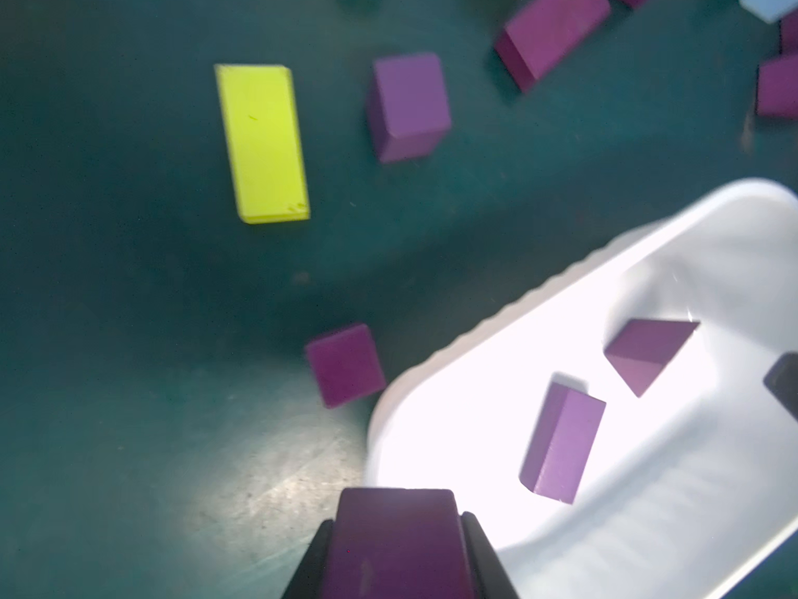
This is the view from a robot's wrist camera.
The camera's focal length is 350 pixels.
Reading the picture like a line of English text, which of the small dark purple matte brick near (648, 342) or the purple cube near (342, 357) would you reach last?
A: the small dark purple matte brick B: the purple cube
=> A: the small dark purple matte brick
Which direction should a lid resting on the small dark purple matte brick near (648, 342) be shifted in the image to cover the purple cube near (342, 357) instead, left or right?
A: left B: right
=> A: left
